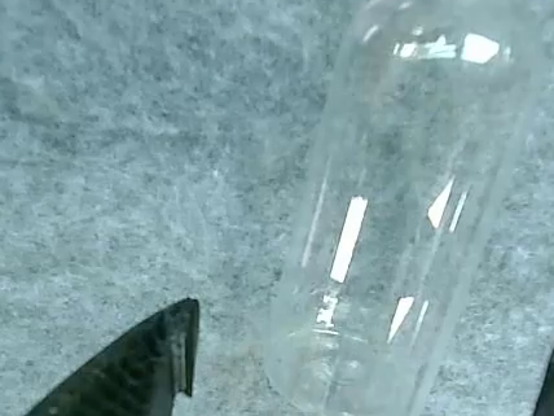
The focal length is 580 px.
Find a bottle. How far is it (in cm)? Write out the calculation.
Position in the image: (426, 115)
Endpoints: (320, 128), (506, 184)
Size in the image = √((506 - 320)² + (184 - 128)²) = 194 px
Physical size ≈ 5.1 cm
Distance = focal length · physical size / size in the image = 580 · 5.1 / 194 = 15.2 cm
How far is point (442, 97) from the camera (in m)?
0.143
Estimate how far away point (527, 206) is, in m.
0.153
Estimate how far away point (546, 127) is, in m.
0.146
